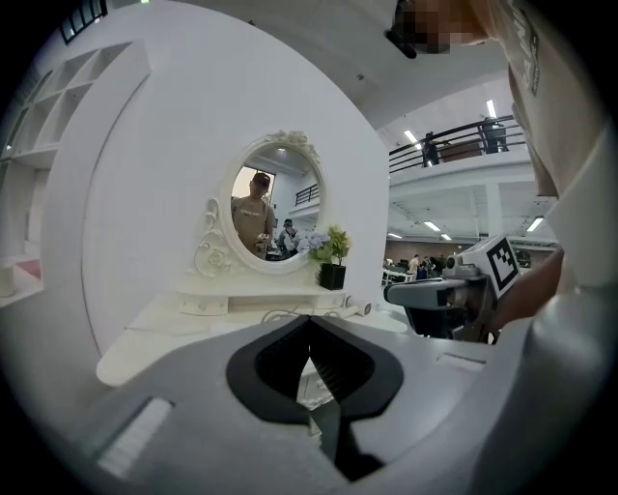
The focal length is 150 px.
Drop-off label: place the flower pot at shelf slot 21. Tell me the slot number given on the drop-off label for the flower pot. The flower pot should go in shelf slot 21.
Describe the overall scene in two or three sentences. A gripper with black jaws points toward a white vanity table against a white wall, with a decorative mirror and a potted plant on it. A person stands close by on the right, near a device bearing a black-and-white square marker. Behind them is a large indoor space with ceiling lights and an upper level with a railing.
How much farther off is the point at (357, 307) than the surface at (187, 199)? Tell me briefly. Something like 0.172 m.
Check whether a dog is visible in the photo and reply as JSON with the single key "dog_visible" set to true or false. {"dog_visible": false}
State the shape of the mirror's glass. The mirror's glass is oval.
